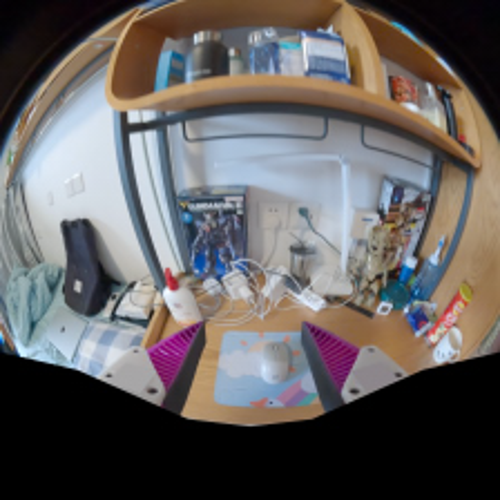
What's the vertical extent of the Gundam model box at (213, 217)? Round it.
about 30 centimeters

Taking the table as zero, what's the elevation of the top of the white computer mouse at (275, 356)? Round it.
about 4 centimeters

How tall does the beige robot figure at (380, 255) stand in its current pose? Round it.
about 22 centimeters

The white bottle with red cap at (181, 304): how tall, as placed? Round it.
about 16 centimeters

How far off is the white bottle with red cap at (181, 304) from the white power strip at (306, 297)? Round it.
about 34 centimeters

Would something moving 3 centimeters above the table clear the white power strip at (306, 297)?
no

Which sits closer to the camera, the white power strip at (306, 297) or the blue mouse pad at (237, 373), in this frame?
the blue mouse pad

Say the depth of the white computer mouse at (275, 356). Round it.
about 39 centimeters

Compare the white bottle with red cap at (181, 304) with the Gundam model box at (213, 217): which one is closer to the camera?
the white bottle with red cap

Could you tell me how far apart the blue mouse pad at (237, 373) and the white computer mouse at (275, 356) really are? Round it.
about 10 centimeters

